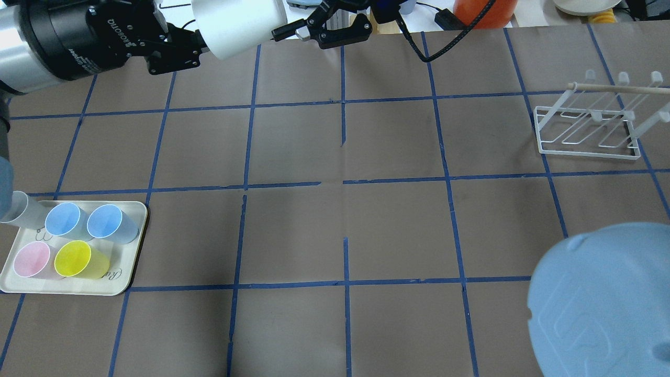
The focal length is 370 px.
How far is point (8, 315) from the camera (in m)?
0.799
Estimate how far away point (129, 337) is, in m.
0.766
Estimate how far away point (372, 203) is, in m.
0.860
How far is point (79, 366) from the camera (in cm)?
74.4
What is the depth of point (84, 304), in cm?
79.8
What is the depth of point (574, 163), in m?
0.869
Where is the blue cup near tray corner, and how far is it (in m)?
(107, 221), 0.831 m
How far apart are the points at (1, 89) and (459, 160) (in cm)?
82.8
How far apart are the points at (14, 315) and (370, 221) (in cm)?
80.6
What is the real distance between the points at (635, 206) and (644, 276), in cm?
82.1
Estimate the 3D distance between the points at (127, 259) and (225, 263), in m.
0.226
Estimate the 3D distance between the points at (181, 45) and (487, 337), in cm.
72.9
